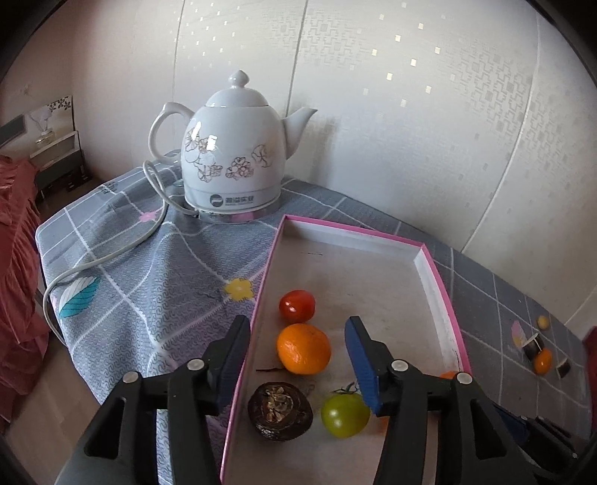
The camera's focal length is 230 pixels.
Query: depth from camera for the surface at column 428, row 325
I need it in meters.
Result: I'd say 0.213 meters.
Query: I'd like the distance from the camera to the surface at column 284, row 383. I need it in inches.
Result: It's 5.5 inches away.
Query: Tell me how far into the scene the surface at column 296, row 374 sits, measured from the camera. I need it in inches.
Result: Maybe 6.5 inches.
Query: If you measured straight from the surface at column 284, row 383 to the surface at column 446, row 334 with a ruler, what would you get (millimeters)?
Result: Roughly 171 millimeters in a straight line.
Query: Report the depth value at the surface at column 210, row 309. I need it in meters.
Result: Maybe 0.191 meters.
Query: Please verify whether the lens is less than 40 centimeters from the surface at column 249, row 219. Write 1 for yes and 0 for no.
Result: 1
